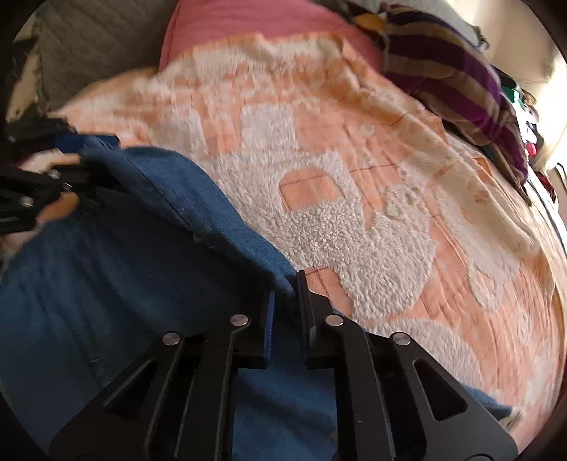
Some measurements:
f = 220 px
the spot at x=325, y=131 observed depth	245 millimetres
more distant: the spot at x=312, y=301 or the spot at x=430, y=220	the spot at x=430, y=220
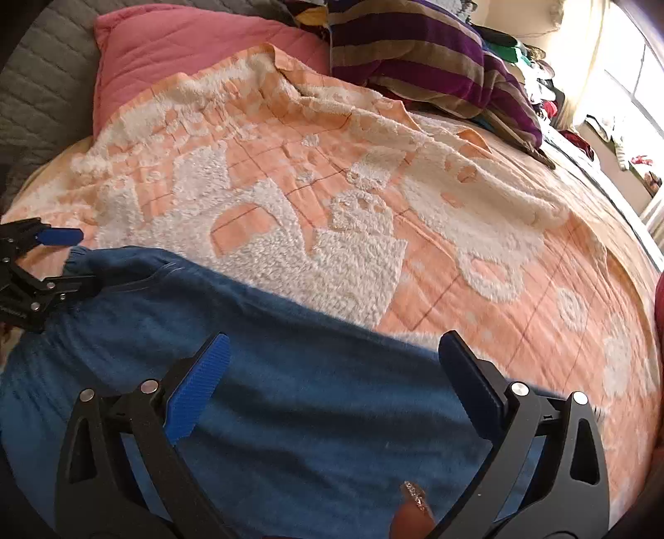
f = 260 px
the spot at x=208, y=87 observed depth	268 millimetres
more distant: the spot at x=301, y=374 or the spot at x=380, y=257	the spot at x=380, y=257
